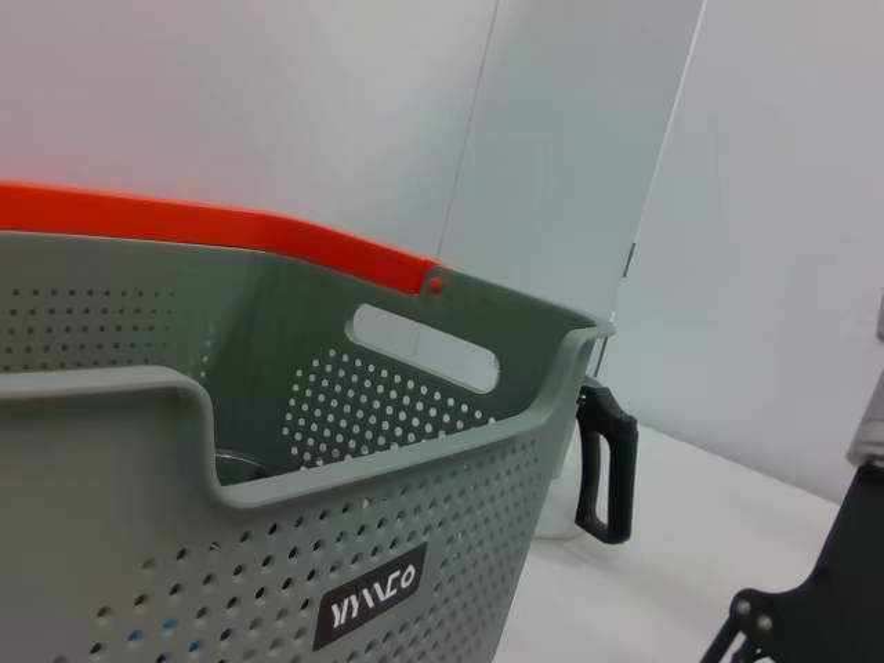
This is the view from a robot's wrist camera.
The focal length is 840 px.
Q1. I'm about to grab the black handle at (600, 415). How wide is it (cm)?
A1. about 4.0 centimetres

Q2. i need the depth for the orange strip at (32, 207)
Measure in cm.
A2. about 41.7 centimetres

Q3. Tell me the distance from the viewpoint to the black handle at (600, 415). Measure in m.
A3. about 0.594 metres

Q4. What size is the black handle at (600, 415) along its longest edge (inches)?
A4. about 4.3 inches

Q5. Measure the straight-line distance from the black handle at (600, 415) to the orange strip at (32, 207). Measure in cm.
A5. about 38.0 centimetres

